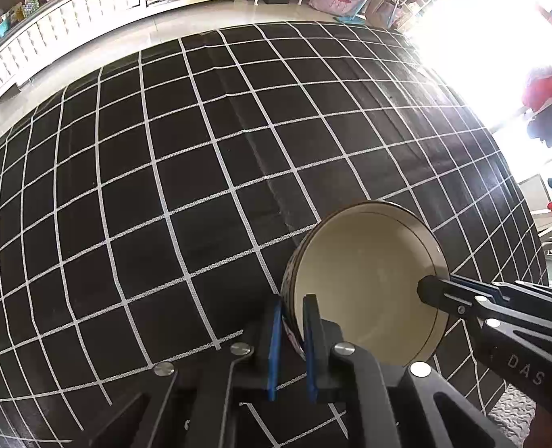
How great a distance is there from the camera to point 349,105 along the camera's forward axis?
0.728ft

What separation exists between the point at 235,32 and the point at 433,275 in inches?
12.85

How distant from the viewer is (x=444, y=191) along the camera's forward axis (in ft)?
0.701

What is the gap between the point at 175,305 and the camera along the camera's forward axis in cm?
14.3

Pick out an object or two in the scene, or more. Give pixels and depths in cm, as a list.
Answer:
- bowl (364,280): 13.0 cm
- checked cloth (166,191): 16.5 cm

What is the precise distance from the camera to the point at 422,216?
197 mm

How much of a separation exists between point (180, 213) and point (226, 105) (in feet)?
0.342

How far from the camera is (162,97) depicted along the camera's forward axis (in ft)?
0.622

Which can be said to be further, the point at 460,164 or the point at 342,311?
the point at 460,164

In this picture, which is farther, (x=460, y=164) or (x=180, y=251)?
(x=460, y=164)

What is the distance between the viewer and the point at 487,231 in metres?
0.213

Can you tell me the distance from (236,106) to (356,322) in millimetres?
191

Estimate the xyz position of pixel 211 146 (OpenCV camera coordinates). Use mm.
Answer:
(-51, -60, 181)

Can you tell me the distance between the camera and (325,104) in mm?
216

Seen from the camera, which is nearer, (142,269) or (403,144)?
(142,269)

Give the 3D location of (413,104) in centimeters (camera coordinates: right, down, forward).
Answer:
(17.0, -15.4, 25.0)

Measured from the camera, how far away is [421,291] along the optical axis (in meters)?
0.124

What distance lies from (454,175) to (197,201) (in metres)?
0.269
